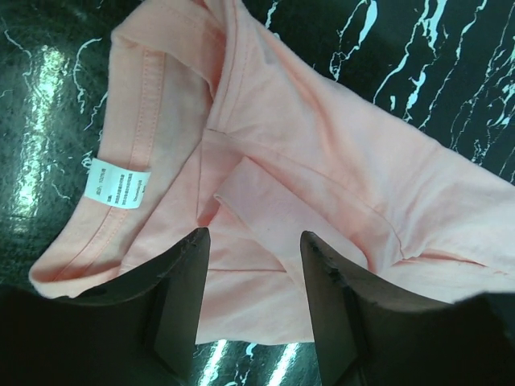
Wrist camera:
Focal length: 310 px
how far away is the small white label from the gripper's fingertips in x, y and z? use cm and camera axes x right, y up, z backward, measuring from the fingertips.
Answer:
(-8.1, 2.5, -3.3)
